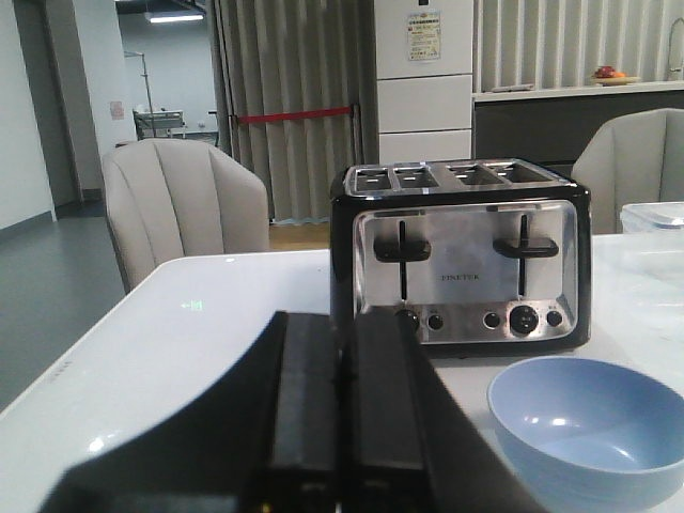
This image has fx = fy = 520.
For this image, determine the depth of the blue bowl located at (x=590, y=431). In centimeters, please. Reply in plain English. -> The blue bowl located at (x=590, y=431) lies at roughly 40.8 cm from the camera.
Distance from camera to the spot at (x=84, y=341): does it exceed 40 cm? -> yes
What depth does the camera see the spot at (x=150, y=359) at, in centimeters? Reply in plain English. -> The camera sees the spot at (x=150, y=359) at a depth of 58.2 cm.
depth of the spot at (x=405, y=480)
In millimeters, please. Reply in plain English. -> The spot at (x=405, y=480) is at a depth of 70 mm.
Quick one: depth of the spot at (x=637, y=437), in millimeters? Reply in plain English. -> The z-distance from the camera to the spot at (x=637, y=437) is 386 mm.
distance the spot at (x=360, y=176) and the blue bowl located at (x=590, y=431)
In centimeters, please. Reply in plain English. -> The straight-line distance between the spot at (x=360, y=176) and the blue bowl located at (x=590, y=431) is 38.0 cm.
